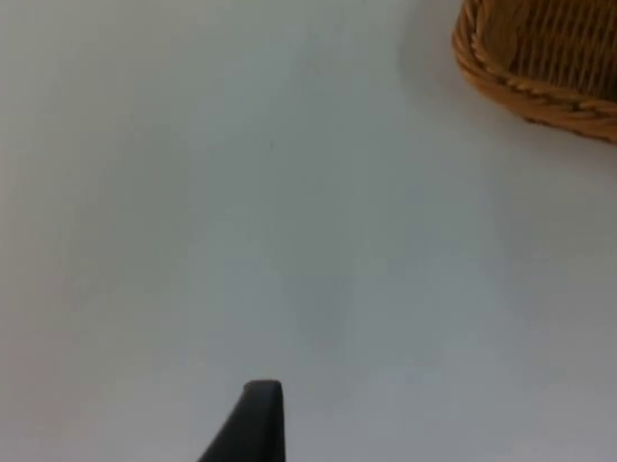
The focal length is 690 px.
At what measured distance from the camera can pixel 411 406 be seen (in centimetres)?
35.6

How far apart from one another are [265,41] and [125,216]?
0.131 m

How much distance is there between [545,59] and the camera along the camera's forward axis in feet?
1.257

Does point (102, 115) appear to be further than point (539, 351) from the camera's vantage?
Yes

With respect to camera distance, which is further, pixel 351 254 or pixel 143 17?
pixel 143 17

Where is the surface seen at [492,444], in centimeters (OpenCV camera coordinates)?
(9.2, 10.7, 34.9)

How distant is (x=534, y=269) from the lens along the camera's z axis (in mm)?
369

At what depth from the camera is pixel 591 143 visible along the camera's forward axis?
15.10 inches

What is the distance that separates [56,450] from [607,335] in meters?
0.290

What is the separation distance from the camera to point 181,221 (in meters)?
0.385

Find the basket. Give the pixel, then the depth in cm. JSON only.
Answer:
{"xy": [545, 99], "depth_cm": 32.2}

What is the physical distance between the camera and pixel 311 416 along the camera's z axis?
0.357 meters

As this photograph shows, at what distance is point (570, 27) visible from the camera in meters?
0.390

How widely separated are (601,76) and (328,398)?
227 mm

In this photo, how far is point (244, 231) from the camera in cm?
38.2

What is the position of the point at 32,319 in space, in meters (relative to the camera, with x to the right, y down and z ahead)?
(-0.150, 0.048, 0.376)

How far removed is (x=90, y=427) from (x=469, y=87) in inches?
10.90
